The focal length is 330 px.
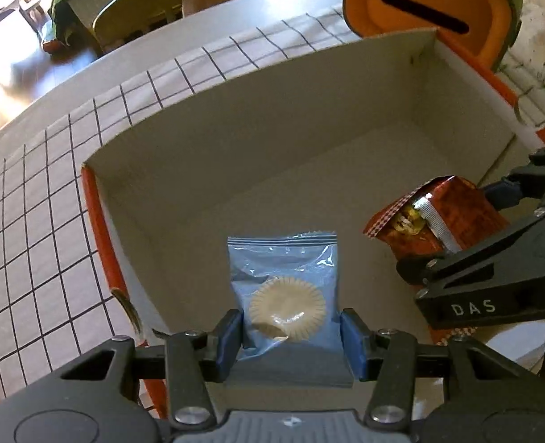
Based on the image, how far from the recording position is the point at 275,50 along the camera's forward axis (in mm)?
368

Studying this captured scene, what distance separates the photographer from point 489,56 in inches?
10.24

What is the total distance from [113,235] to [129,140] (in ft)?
0.19

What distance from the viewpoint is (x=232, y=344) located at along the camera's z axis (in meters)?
0.12

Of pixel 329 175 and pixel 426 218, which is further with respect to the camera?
pixel 329 175

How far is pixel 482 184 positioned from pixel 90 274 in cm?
34.9

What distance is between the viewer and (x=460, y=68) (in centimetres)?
21.0

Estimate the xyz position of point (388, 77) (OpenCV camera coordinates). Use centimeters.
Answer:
(9.3, -11.8, 24.3)

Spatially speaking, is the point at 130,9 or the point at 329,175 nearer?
the point at 329,175

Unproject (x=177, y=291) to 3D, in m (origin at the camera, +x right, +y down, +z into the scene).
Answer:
(-0.073, 0.052, 0.243)

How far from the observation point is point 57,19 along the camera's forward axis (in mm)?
1214

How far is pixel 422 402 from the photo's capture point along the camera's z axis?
0.629 feet

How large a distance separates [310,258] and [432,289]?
6.1 centimetres

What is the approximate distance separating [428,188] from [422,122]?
0.13 m

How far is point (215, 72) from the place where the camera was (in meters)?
0.36

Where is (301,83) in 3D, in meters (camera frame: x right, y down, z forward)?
(0.019, -0.094, 0.214)

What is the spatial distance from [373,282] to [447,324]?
0.11m

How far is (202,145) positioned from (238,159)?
0.115ft

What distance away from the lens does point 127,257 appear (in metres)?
0.18

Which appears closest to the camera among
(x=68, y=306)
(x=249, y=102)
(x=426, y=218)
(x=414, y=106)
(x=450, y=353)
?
(x=450, y=353)

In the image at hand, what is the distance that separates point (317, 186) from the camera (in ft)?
0.90

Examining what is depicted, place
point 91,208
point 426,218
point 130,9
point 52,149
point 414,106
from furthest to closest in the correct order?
1. point 130,9
2. point 52,149
3. point 414,106
4. point 426,218
5. point 91,208

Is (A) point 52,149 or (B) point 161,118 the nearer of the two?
(B) point 161,118
